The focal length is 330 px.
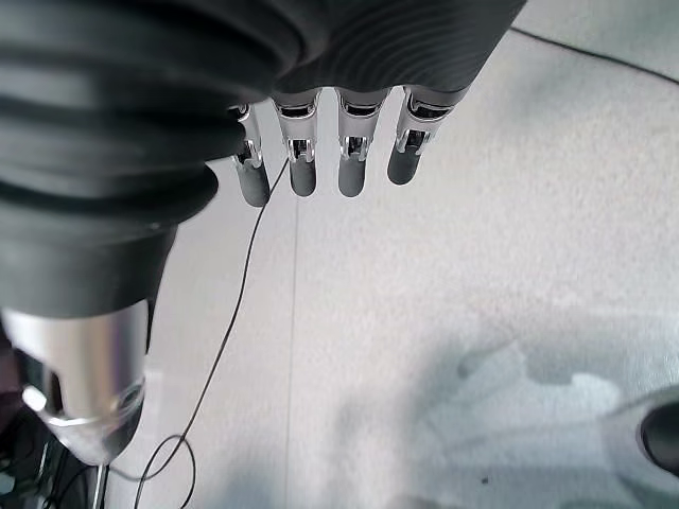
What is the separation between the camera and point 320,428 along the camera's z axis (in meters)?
0.612

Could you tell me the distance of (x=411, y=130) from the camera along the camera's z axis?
0.470 ft

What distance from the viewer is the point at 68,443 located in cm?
7.1

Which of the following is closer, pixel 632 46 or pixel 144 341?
pixel 144 341

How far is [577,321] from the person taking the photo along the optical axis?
45.1 centimetres

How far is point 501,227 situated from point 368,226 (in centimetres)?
23.1

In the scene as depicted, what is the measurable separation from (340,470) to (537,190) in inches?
21.89

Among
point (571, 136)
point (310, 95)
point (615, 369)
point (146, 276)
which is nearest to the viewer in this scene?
point (146, 276)

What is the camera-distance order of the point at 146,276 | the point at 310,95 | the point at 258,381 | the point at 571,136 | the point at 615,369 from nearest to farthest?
1. the point at 146,276
2. the point at 310,95
3. the point at 615,369
4. the point at 571,136
5. the point at 258,381

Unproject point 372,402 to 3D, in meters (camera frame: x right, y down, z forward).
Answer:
(0.085, 0.227, 0.573)

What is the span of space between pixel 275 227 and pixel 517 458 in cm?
62.6

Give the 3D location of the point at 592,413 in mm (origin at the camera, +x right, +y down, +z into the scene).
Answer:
(338, 180, 419)

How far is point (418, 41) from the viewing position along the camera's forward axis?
0.076m

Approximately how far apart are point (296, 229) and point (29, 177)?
2.386 feet

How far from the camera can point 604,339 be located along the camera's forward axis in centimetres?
43.2

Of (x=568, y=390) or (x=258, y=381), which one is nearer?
(x=568, y=390)

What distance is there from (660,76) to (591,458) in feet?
1.733

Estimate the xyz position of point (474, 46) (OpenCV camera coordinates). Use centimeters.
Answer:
(3.6, -5.3, 8.0)

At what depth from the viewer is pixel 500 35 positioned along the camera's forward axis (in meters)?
0.079

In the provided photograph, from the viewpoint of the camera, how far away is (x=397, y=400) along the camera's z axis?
55.3 centimetres

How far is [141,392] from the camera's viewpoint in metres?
0.078

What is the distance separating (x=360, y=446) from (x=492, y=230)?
1.373 feet

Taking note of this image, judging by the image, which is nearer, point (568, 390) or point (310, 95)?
point (310, 95)
